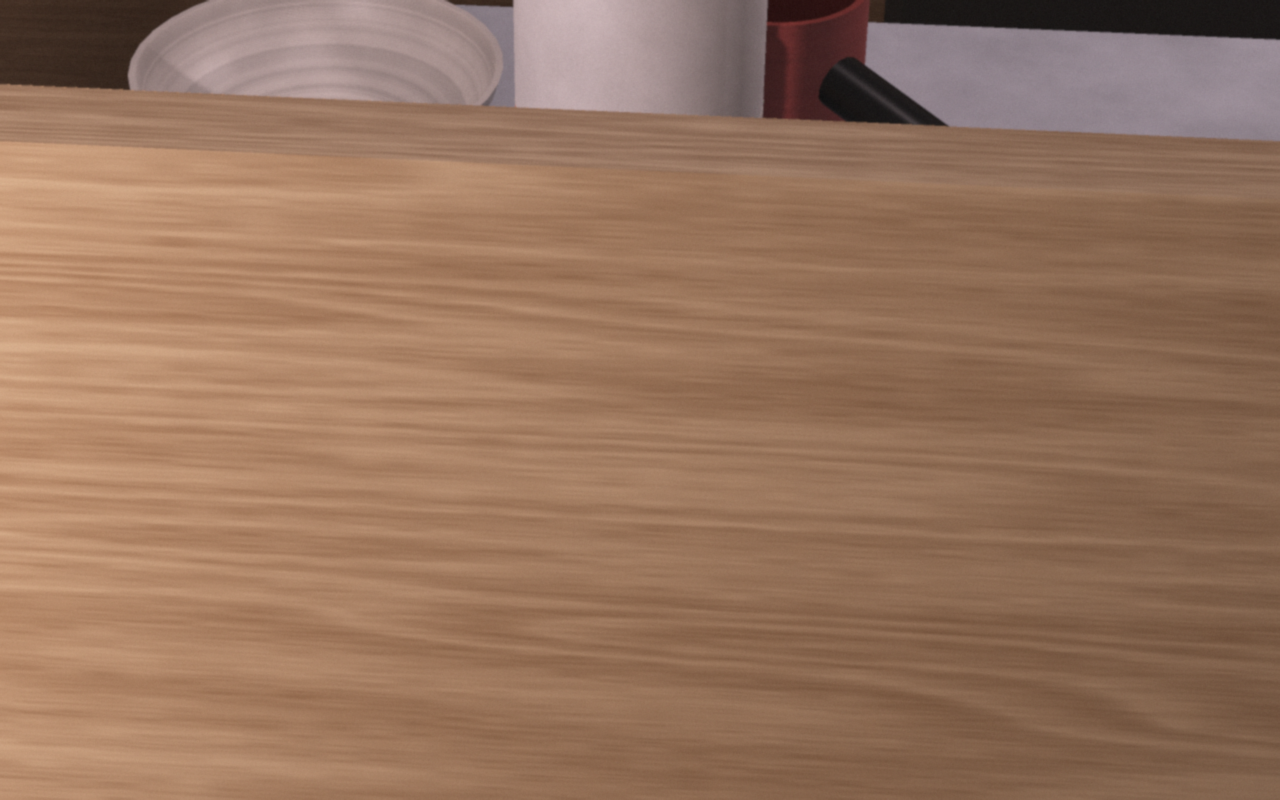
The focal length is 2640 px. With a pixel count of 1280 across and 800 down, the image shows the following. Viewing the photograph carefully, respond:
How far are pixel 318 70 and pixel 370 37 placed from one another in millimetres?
29

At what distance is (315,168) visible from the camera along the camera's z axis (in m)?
0.454

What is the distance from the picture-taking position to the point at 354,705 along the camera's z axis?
526 mm

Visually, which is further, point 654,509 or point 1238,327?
point 654,509

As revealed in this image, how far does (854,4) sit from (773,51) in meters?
0.042

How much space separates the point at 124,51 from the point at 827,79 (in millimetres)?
2157

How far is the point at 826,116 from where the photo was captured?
1138mm

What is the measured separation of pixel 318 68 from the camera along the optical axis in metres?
1.254

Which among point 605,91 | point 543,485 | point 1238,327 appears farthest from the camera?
point 605,91

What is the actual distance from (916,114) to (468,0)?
2.219 metres

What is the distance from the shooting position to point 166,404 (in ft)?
1.593

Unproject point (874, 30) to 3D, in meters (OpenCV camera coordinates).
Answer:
(0.117, -0.184, 1.317)

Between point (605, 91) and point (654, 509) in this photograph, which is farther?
point (605, 91)

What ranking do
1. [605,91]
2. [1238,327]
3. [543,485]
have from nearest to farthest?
[1238,327] → [543,485] → [605,91]

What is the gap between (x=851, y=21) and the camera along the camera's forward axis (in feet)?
3.676

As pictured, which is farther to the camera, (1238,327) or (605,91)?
(605,91)

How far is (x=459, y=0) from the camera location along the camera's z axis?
3.171m

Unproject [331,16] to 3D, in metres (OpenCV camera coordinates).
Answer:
(-0.147, -0.183, 1.259)

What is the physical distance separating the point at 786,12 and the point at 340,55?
22.0 centimetres

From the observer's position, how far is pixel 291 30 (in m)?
1.257

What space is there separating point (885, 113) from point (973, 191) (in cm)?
56.7

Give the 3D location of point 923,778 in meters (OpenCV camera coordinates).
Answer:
(0.056, 0.075, 0.527)

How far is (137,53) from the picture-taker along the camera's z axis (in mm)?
1196
